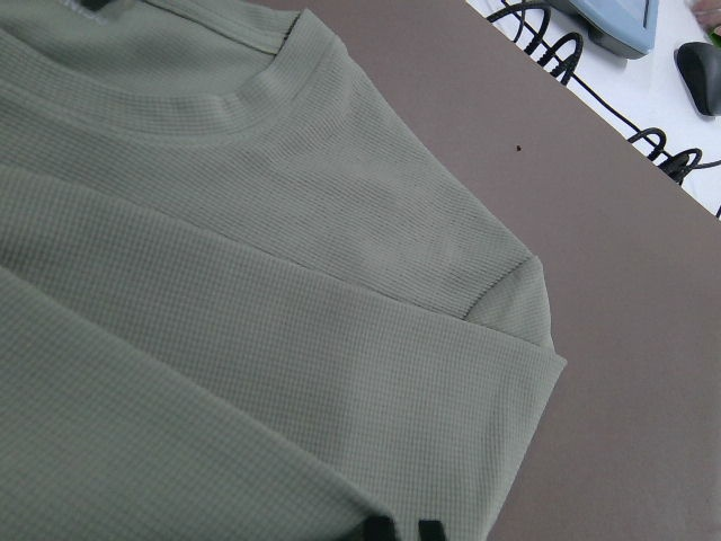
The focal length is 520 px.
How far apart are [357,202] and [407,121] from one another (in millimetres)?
65

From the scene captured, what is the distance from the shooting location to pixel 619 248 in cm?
33.5

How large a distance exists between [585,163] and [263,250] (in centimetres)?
23.7

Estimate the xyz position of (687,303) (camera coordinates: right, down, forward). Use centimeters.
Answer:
(22.2, 2.4, 35.5)

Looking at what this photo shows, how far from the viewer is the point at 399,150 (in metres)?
0.27

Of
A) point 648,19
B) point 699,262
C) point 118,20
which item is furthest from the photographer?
point 648,19

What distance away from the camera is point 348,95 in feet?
0.84

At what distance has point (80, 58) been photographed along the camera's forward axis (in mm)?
200

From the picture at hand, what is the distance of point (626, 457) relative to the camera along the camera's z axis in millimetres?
284

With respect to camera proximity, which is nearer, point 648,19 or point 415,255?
point 415,255

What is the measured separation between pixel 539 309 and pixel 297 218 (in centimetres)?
13.1

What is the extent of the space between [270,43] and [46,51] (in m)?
0.10

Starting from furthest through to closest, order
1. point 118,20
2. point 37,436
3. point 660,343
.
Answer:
1. point 660,343
2. point 118,20
3. point 37,436

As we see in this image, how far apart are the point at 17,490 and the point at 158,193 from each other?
0.357 feet

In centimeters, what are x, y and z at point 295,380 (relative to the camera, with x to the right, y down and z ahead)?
(-2.6, 4.3, 20.3)

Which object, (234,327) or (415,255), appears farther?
(415,255)

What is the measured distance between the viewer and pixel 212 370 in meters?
0.19

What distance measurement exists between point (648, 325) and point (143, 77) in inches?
12.34

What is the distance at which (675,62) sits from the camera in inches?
27.27

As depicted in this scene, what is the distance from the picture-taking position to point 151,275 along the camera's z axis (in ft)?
0.62

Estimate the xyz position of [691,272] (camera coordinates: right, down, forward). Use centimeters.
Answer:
(23.3, 0.2, 36.8)

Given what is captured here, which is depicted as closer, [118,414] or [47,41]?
[118,414]

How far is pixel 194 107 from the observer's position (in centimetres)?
21.7
